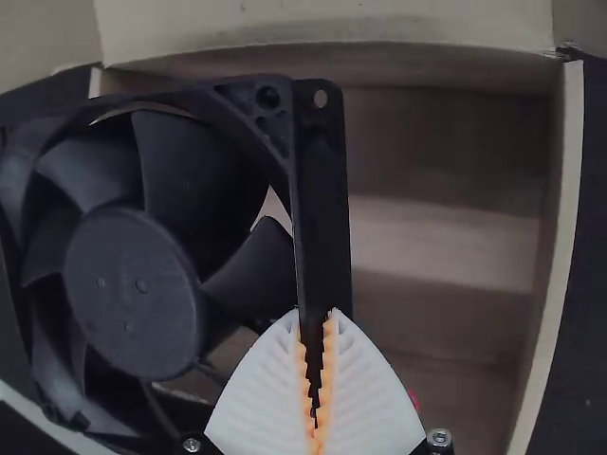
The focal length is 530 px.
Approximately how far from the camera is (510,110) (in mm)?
207

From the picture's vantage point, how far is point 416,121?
0.742 ft

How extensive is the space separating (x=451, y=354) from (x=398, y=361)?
0.088 feet

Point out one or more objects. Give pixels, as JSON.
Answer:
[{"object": "black square cooling fan", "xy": [143, 257]}]

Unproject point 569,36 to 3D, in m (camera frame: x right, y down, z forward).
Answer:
(0.116, -0.091, 0.189)

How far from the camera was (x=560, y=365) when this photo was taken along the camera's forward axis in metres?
0.21

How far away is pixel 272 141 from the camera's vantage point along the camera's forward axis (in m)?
0.12

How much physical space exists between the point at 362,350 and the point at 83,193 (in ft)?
0.29

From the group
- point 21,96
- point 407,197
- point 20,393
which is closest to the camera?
point 407,197

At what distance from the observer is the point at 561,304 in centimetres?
12.9

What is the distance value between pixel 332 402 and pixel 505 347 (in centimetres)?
13.6

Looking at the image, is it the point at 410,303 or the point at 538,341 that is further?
the point at 410,303

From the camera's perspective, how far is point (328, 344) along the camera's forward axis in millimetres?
130

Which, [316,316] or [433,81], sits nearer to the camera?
[316,316]

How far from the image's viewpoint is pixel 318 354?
13.6 cm

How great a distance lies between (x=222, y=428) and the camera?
0.11 m

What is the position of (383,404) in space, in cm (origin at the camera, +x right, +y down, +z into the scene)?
(1.6, 3.8, 11.2)

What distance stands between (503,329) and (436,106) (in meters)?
0.10
